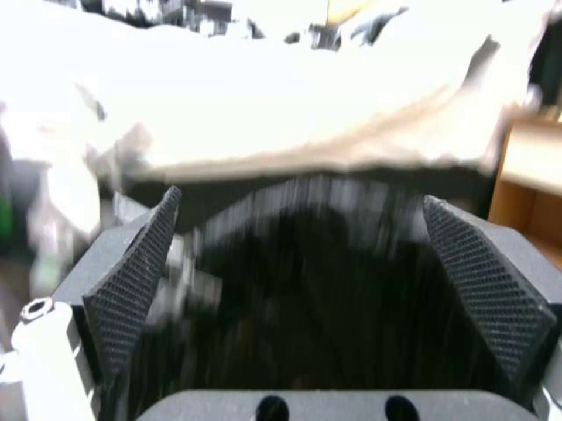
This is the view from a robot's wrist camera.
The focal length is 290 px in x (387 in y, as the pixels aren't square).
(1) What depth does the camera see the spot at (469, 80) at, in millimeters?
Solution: The distance from the camera to the spot at (469, 80) is 1020 mm.
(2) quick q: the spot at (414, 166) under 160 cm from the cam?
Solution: Yes
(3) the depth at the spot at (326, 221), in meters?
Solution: From where the picture was taken, the spot at (326, 221) is about 0.858 m away.
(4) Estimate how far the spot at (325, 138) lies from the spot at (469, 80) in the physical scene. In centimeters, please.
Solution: Measured point to point, the spot at (469, 80) and the spot at (325, 138) are 67.3 cm apart.
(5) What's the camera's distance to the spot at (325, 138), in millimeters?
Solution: Along the camera's viewing axis, the spot at (325, 138) is 728 mm out.
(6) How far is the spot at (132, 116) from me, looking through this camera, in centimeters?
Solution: In camera coordinates, the spot at (132, 116) has a depth of 56.7 cm.
